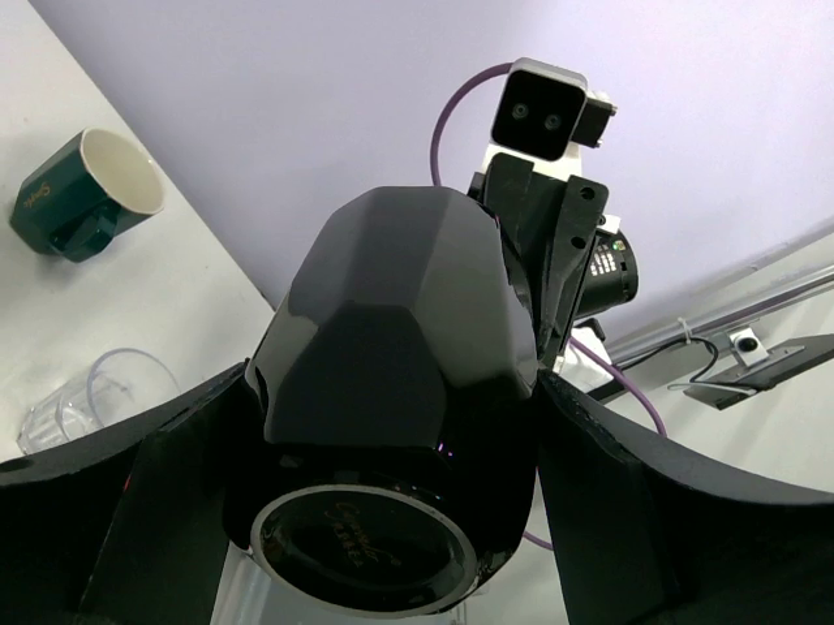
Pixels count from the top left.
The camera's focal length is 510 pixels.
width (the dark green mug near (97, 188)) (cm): 8.1
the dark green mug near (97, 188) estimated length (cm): 12.6
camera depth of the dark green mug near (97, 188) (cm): 40.6
